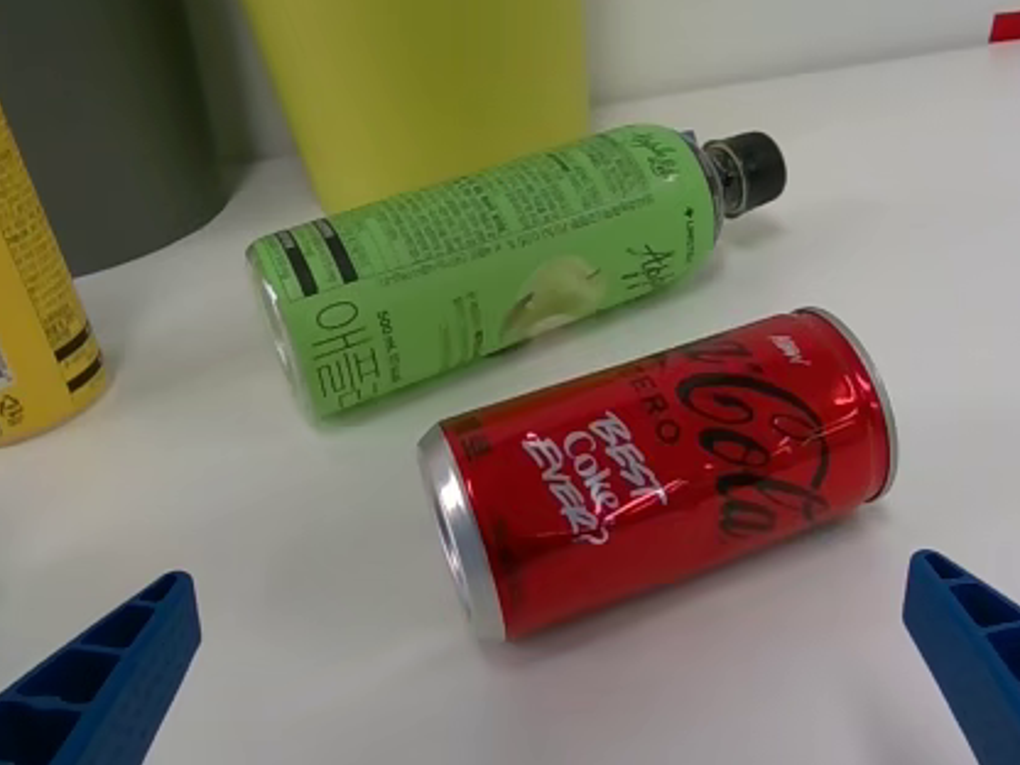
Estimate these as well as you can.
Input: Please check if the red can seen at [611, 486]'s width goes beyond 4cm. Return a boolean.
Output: true
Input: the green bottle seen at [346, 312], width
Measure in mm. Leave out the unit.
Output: 59
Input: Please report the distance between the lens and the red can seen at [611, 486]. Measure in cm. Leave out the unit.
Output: 20.8
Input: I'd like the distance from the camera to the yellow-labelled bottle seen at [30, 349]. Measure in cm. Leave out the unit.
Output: 34.1
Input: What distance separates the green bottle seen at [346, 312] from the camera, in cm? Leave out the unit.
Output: 30.2
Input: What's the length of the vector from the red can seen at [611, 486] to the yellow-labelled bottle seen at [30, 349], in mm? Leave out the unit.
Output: 241
